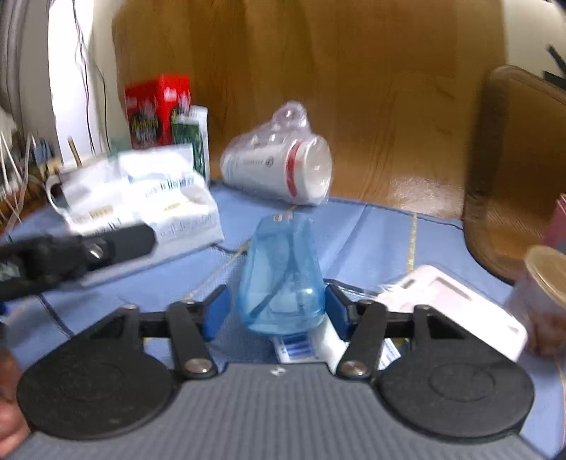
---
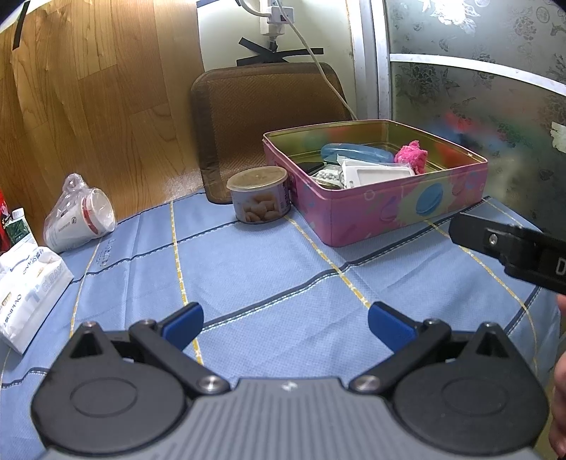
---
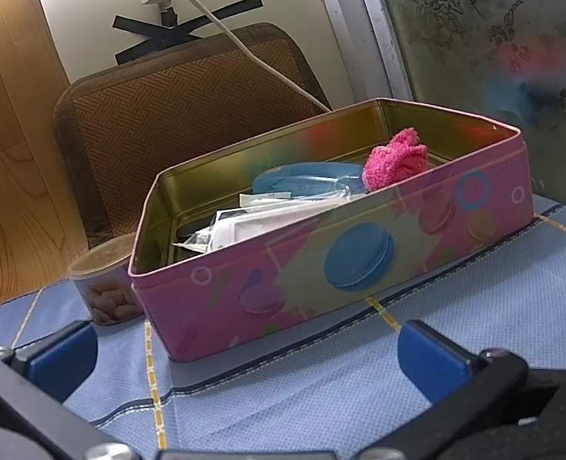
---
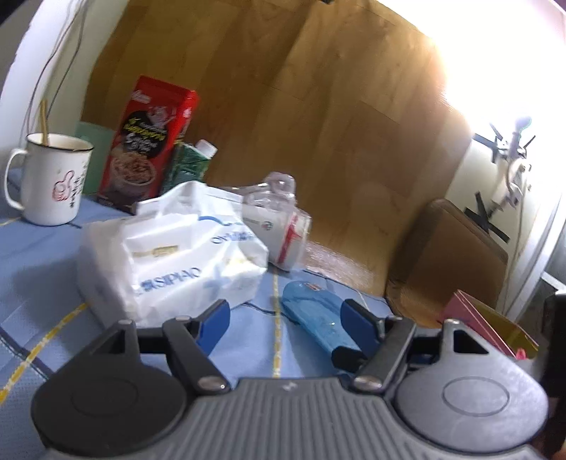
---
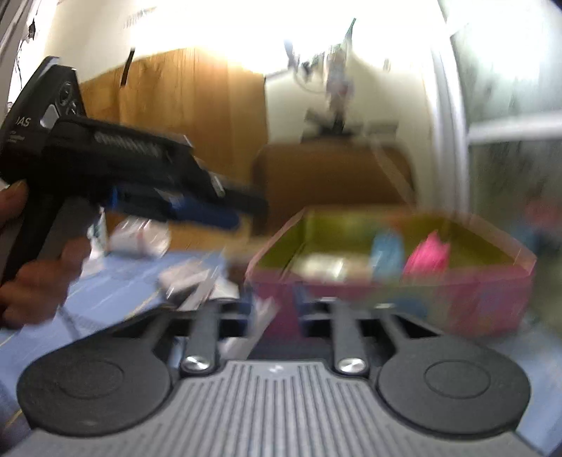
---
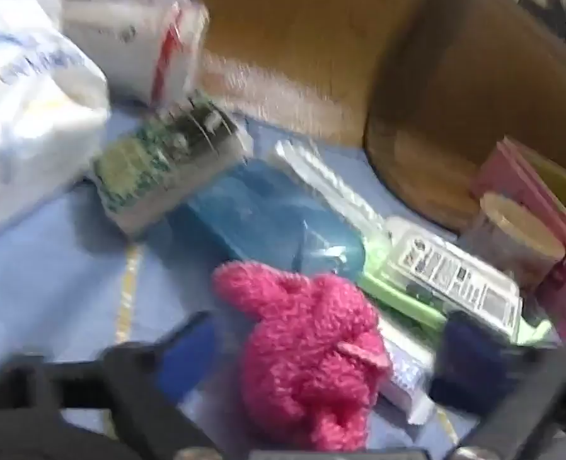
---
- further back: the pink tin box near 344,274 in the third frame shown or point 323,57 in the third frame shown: Point 323,57 in the third frame shown.
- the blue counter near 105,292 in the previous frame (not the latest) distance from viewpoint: 337mm.
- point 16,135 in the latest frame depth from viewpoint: 171mm.
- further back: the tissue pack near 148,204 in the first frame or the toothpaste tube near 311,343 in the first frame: The tissue pack.
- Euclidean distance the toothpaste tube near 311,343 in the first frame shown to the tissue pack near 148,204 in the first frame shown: 176mm.
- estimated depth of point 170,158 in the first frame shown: 241mm.
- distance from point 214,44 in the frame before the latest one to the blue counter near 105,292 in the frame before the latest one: 588mm.
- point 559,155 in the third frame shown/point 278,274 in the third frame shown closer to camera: Point 278,274 in the third frame shown.
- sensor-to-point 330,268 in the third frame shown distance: 277mm.
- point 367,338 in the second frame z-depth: 182mm.
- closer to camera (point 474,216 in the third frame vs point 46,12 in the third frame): Point 474,216 in the third frame.
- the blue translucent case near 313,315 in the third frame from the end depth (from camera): 250mm.
